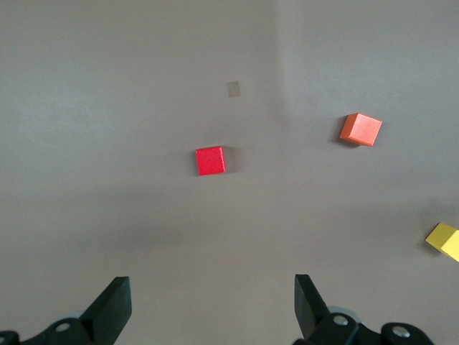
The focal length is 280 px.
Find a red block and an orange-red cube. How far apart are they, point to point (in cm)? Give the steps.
Red block: at (209, 157), depth ≈ 52.7 cm
Orange-red cube: at (361, 129), depth ≈ 51.3 cm
Gap in the image plane ≈ 28.6 cm
Depth gap = 52.7 − 51.3 = 1.4 cm
Straight-line distance = √(gap in the image plane² + depth gap²) = √(28.6² + 1.4²) = 28.6 cm
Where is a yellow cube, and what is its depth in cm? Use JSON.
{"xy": [443, 237], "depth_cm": 55.8}
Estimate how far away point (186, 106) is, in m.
0.556
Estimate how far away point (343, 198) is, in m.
0.579
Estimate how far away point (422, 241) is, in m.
0.590
